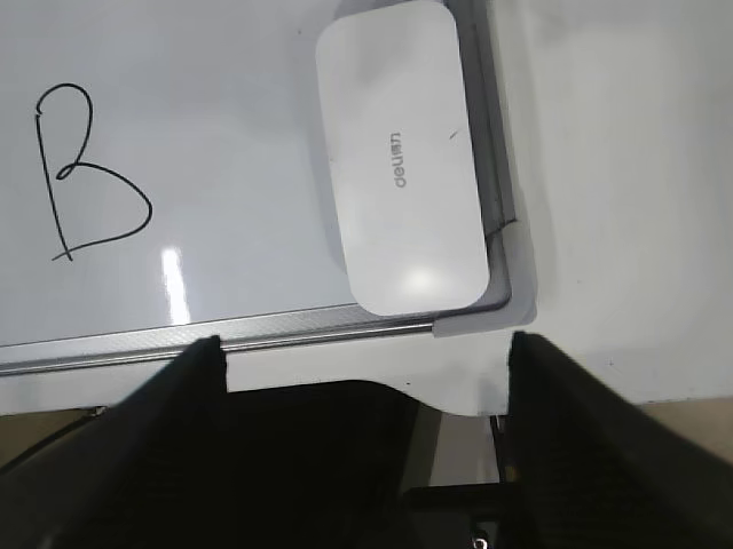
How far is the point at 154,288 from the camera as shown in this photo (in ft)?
0.977

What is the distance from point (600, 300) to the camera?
257mm

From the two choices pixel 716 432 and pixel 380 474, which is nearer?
pixel 716 432

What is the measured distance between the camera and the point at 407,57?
0.232m

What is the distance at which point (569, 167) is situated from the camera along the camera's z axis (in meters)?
0.253

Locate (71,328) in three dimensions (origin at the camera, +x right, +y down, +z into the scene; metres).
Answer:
(-0.164, 0.042, 0.312)

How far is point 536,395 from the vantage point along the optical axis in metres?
0.103

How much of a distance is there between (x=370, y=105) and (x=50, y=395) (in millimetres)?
247

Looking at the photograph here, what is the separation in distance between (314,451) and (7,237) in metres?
0.205

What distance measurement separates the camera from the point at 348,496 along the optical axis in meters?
0.297

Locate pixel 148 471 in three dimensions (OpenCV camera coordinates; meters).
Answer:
(-0.033, 0.032, 0.084)

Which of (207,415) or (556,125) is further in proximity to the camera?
(556,125)

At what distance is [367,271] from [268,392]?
0.100 m

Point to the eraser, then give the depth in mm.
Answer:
[401,160], 235 mm

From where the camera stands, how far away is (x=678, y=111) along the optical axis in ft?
0.793

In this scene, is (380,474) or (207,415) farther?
(380,474)

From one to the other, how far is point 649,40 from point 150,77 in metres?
0.233

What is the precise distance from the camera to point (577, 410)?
8.7 centimetres
